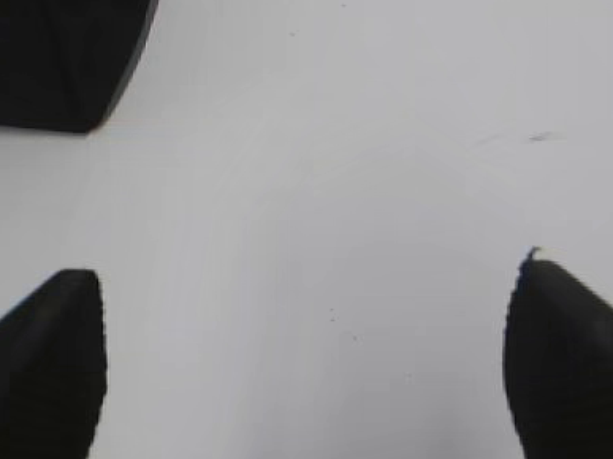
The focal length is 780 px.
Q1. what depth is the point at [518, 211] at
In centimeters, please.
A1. 37.6 cm

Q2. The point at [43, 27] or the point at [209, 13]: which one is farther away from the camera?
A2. the point at [209, 13]

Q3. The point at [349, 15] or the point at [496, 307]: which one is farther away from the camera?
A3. the point at [349, 15]

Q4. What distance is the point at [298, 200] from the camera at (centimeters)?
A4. 37.8 cm

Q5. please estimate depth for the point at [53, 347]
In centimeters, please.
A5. 9.9 cm

